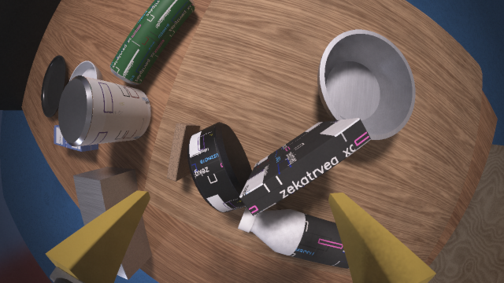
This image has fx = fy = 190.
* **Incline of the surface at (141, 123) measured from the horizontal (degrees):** 90
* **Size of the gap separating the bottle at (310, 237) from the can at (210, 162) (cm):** 1
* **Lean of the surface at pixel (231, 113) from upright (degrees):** 90
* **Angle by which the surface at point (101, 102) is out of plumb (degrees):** 0
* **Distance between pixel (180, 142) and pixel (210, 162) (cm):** 6
